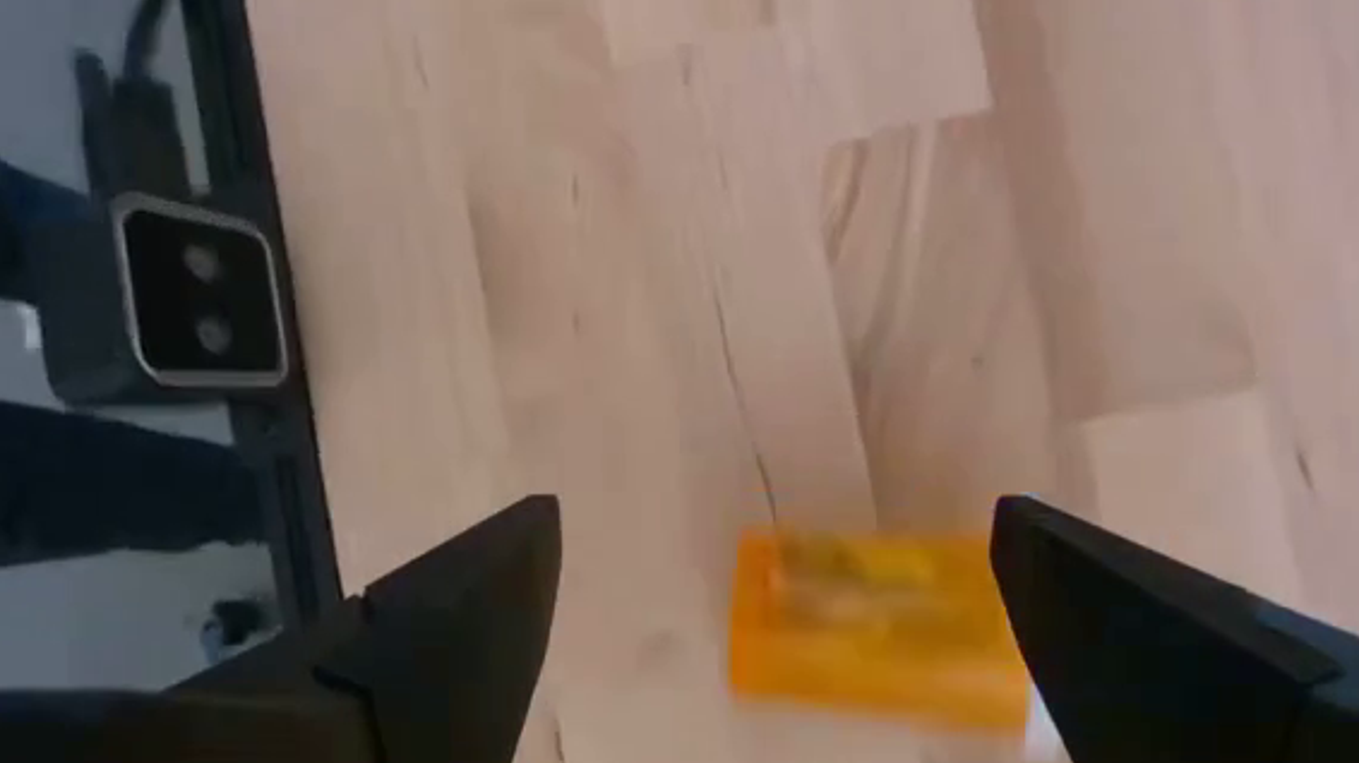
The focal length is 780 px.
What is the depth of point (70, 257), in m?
0.170
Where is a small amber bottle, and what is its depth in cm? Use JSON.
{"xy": [875, 632], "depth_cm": 18.9}
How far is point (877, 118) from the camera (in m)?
0.194
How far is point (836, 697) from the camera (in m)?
0.190
